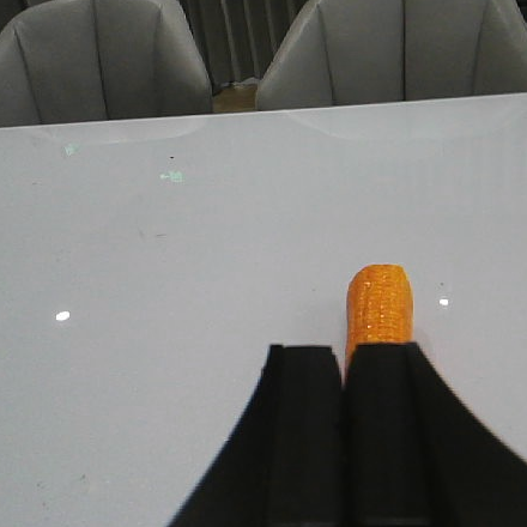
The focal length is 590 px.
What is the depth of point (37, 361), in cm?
41.3
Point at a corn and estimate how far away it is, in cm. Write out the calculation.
Position in the image: (380, 297)
Endpoints: (347, 314), (412, 315)
Size in the image = √((412 - 347)² + (315 - 314)²) = 65 px
Physical size ≈ 4.0 cm
Depth = focal length · physical size / size in the image = 590 · 4.0 / 65 = 36.3 cm
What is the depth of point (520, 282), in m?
0.445
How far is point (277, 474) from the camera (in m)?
0.084
